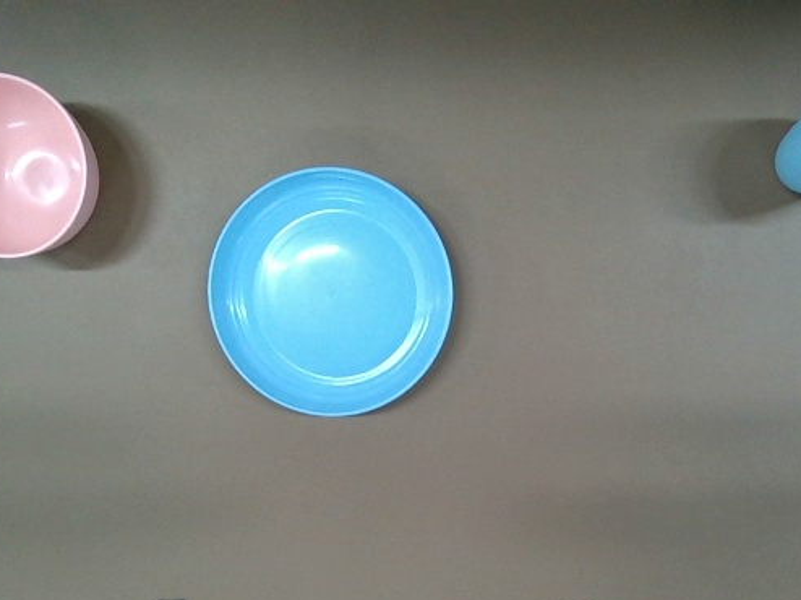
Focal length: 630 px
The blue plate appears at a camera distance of 52 centimetres.
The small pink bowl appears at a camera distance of 51 centimetres.
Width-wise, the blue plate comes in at 20 centimetres.
